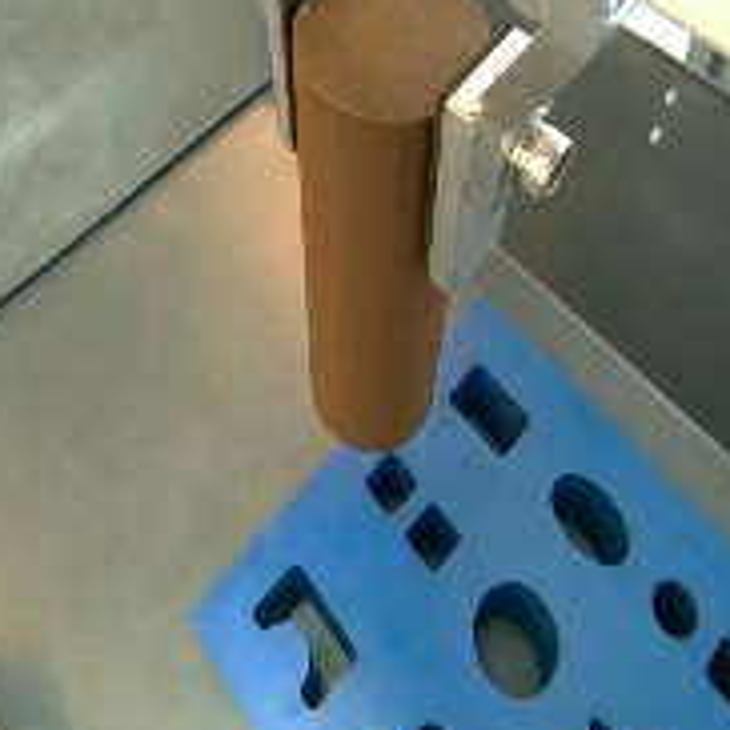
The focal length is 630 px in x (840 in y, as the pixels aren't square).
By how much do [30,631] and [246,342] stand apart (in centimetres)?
19.4

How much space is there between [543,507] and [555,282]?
15.7cm

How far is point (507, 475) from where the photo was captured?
358 mm

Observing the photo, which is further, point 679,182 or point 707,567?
point 679,182

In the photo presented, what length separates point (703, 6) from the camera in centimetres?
6.9

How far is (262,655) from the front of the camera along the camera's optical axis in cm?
32.4

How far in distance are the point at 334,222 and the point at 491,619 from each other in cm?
28.3

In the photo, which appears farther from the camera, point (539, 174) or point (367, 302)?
point (367, 302)

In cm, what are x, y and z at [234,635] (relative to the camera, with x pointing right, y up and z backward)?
(-6.7, -10.4, -32.8)

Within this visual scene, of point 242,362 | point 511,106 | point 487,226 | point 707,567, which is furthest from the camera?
point 242,362

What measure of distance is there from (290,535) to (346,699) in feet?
0.23

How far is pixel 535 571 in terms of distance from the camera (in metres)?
0.34

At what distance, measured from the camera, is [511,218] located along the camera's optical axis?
1.538 feet

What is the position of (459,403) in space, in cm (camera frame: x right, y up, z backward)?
(6.0, -1.8, -40.1)

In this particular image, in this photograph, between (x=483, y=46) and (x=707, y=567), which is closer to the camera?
(x=483, y=46)

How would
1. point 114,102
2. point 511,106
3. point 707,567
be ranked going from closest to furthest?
point 511,106, point 707,567, point 114,102

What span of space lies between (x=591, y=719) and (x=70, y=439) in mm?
348

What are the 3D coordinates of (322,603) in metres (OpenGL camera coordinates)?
(-0.023, -0.096, -0.342)

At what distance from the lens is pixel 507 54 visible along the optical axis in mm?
108

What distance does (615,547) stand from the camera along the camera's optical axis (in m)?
0.36

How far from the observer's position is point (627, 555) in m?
0.34

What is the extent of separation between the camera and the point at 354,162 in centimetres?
11.6

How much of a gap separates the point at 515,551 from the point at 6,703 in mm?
298
